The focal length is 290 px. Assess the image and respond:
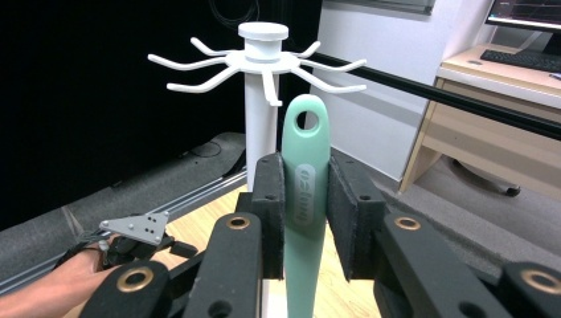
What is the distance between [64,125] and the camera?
122.2 centimetres

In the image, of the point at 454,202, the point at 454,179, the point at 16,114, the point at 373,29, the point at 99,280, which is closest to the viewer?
the point at 99,280

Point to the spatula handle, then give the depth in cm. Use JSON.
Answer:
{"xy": [306, 192], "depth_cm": 10.8}

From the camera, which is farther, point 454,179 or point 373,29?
point 454,179

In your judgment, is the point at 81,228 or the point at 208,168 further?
the point at 208,168

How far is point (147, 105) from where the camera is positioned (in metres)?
1.443

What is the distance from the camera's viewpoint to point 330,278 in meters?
0.506

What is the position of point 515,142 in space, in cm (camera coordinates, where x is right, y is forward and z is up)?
(98.5, 118.8, 7.2)

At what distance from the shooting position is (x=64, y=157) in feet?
4.214

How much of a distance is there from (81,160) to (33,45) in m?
0.527

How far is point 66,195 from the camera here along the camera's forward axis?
1373mm

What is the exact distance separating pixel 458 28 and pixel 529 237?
1.069m

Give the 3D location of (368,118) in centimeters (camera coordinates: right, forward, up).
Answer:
(50.3, 162.0, 23.2)

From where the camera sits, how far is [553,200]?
164.4 cm

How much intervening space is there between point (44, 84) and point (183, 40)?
611mm

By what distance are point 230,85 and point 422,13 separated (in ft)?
3.525

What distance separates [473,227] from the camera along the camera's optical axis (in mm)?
1444

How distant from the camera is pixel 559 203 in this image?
5.331ft
